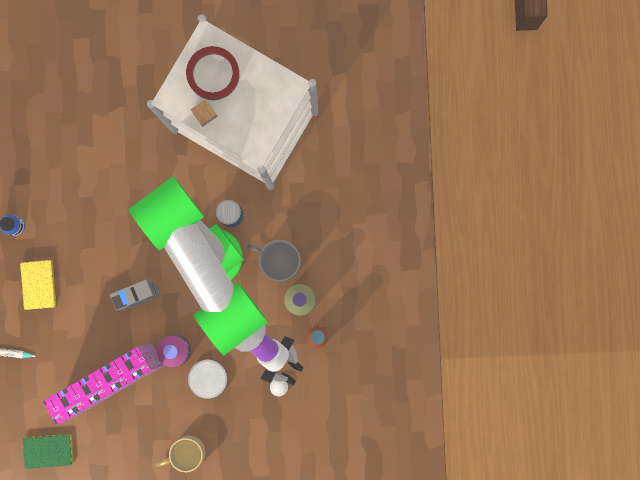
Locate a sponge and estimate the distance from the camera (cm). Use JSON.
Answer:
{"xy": [38, 284], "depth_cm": 380.7}

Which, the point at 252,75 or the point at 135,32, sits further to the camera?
the point at 135,32

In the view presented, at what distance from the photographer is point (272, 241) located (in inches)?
147.09

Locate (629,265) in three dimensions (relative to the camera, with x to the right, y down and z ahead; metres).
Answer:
(0.808, 0.067, 4.548)

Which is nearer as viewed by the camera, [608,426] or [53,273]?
[53,273]

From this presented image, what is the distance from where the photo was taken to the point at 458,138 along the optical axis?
4564mm

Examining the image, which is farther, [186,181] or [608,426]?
[608,426]

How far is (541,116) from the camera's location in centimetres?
456.4

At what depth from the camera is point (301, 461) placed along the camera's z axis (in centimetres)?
382.4

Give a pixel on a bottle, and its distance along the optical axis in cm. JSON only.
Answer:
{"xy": [317, 336], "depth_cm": 369.3}

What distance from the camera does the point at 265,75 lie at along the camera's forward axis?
3.342 metres

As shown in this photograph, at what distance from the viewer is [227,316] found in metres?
3.294

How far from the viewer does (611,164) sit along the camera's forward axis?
4558mm

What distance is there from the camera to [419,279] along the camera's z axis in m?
3.837

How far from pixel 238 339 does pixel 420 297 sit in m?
0.646

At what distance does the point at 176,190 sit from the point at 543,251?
1562 millimetres

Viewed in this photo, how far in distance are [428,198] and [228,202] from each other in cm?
45.4

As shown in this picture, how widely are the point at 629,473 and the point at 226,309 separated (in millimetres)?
1644

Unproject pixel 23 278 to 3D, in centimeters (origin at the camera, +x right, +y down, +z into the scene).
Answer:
(-64.8, 8.4, 380.7)
